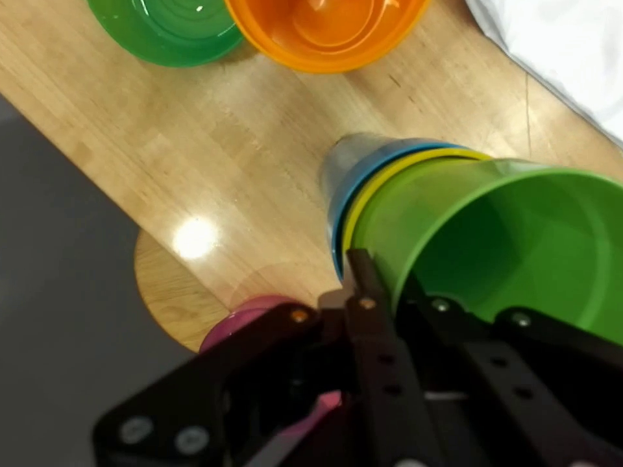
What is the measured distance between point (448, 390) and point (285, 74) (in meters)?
0.290

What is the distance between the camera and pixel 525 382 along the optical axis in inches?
3.62

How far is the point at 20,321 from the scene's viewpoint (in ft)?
5.406

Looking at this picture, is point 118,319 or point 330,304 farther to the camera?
point 118,319

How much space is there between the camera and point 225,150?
1.206ft

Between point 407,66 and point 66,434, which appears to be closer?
point 407,66

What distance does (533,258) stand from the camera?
0.207 meters

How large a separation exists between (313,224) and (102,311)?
1448 mm

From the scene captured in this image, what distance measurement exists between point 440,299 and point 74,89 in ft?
1.117

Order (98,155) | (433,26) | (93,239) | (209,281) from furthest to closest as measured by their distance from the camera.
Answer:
(93,239) → (209,281) → (98,155) → (433,26)

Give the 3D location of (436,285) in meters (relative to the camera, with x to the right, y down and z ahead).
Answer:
(0.061, 0.025, 0.234)

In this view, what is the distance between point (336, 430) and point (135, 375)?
179.8 cm

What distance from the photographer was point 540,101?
1.114 ft

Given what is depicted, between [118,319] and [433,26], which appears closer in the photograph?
[433,26]

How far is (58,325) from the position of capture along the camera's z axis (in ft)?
5.391

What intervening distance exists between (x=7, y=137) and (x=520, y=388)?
1678mm

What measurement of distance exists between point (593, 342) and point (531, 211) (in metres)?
0.100

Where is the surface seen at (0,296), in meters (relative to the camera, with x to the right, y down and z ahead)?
(-1.082, 0.221, 1.619)

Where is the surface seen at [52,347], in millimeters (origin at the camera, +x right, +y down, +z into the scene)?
(-933, 410, 1678)

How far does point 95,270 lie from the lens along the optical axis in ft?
5.115

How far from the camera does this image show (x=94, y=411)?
5.796ft

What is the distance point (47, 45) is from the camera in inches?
13.75

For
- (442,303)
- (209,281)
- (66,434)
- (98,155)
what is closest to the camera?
(442,303)
